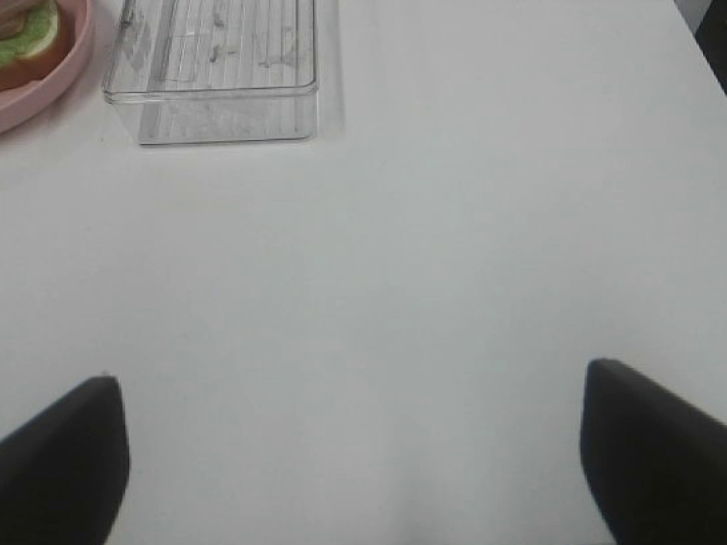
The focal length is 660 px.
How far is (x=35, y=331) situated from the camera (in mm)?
366

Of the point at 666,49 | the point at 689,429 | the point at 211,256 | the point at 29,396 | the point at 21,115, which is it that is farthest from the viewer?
the point at 666,49

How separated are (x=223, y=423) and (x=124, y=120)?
0.206 m

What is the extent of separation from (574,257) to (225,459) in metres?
0.222

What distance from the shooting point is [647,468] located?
0.101 metres

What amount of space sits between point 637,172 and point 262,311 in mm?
249

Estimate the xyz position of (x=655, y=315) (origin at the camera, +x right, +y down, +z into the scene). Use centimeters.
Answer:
(15.9, 2.3, 37.0)

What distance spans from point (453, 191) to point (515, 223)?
43mm

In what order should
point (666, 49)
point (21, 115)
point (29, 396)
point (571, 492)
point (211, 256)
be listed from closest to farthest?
point (571, 492) < point (29, 396) < point (211, 256) < point (21, 115) < point (666, 49)

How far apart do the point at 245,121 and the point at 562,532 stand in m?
0.292

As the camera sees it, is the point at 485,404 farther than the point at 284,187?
No

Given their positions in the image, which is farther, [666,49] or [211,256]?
[666,49]

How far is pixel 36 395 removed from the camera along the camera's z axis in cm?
34.7

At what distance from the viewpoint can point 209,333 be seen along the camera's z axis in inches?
14.34

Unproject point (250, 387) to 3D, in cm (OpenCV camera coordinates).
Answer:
(-5.9, 5.9, 34.8)

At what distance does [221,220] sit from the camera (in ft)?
1.330

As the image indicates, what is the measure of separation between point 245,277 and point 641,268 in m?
0.226

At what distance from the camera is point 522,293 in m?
0.377

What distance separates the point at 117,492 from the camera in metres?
0.116

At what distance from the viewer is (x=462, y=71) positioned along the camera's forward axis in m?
0.475

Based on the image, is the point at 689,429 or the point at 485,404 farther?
the point at 485,404

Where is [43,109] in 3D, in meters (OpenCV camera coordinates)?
(-0.222, -0.113, 0.455)

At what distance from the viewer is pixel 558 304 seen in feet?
1.226
